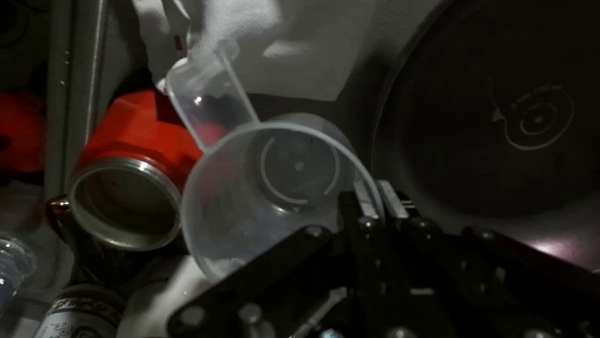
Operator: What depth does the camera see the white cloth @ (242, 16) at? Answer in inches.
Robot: 8.4
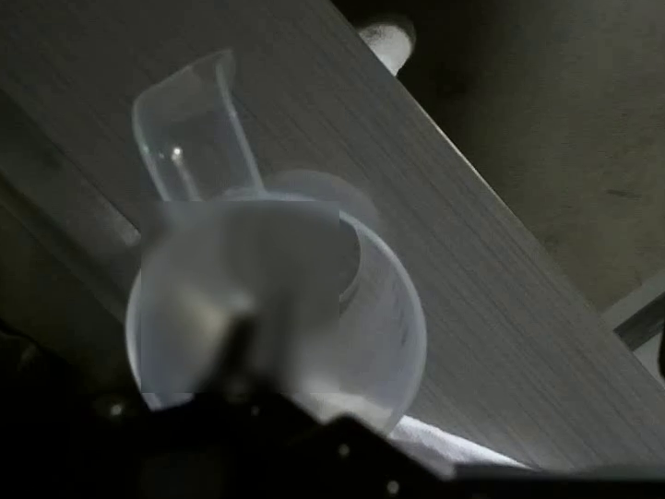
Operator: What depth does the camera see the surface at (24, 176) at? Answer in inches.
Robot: 10.5
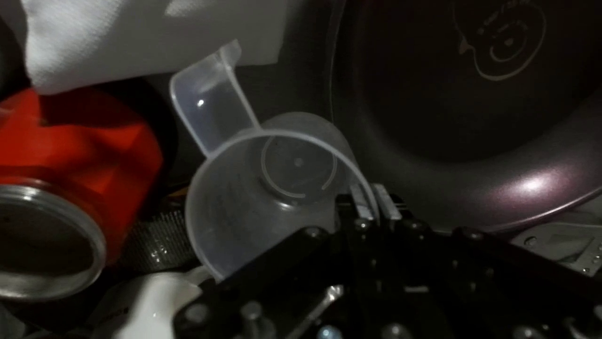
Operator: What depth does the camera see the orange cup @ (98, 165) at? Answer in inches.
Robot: 7.1
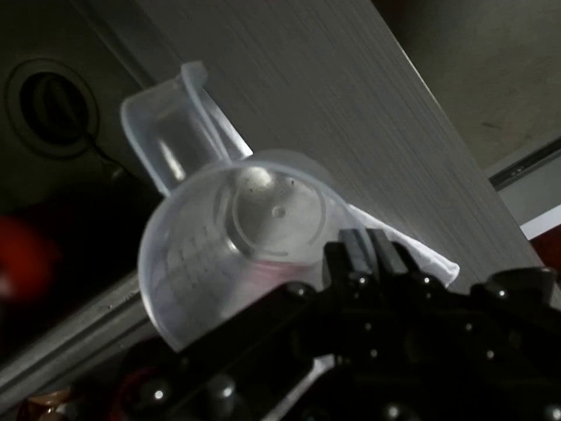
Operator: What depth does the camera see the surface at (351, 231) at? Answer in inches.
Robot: 6.4
